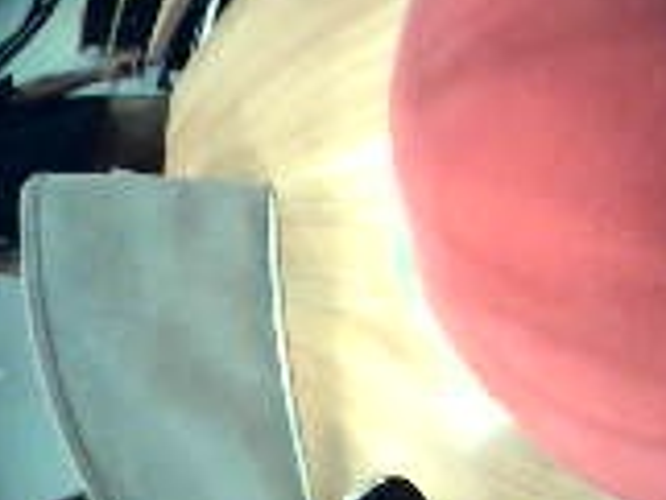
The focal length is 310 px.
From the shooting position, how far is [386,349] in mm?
145

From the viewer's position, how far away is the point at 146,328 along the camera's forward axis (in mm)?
168

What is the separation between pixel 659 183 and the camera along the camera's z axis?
0.020m

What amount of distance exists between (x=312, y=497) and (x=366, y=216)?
9.62 inches

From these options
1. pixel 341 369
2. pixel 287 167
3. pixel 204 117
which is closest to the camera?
pixel 341 369

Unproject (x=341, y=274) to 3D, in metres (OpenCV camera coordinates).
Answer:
(0.004, 0.013, 0.171)

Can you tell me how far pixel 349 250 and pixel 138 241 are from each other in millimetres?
119

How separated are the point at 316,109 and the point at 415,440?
0.194 metres

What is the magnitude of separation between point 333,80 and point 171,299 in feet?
0.505

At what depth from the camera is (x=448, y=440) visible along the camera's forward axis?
115 mm

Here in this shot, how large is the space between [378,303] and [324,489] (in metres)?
0.178

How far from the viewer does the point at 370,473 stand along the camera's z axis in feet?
0.525

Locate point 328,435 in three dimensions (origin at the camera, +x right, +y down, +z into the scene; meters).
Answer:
(-0.008, 0.126, 0.192)

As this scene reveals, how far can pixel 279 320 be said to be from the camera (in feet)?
0.733

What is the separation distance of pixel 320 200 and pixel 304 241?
3.0 centimetres

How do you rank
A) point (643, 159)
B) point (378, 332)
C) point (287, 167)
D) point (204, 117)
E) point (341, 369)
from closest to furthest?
1. point (643, 159)
2. point (378, 332)
3. point (341, 369)
4. point (287, 167)
5. point (204, 117)

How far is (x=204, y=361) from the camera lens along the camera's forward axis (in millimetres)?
187

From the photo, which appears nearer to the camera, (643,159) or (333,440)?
(643,159)

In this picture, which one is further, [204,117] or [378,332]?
[204,117]

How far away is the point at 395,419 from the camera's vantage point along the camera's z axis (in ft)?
0.464

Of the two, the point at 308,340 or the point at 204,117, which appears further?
the point at 204,117

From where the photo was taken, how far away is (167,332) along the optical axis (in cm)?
17.6

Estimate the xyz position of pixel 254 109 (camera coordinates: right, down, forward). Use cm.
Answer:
(-6.9, -11.8, 26.2)
